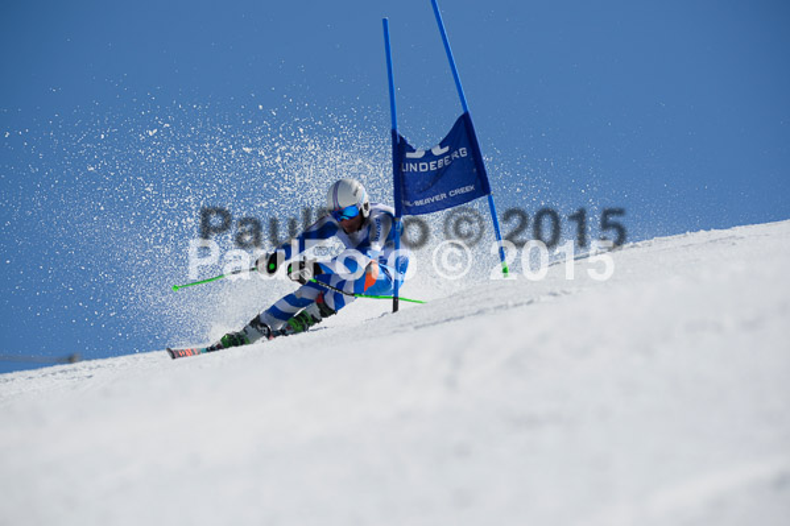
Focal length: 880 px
In terms of depth, which comes first from the camera: pixel (631,365) or the ski located at (191,351)? Use a full sentence.
Of pixel (631,365) and the ski located at (191,351), nearest the camera position is pixel (631,365).
Give me the depth of pixel (580,448). Use a full sentence.
From the lens, pixel (580,448) is about 2.45m away.
How long would a straight line from the ski located at (191,351) to pixel (580,448) be? Use a full sentence.
The direct distance between the ski located at (191,351) and pixel (580,448) works out to 3.03m.
I want to know how far pixel (526,439) is from the camera. Use a full sentence.
The range from the camera to pixel (526,439) is 2.49m.
How much distance separates the camera from pixel (339,443)? Use a full sentence.
The distance from the camera to pixel (339,443) is 2.55m.
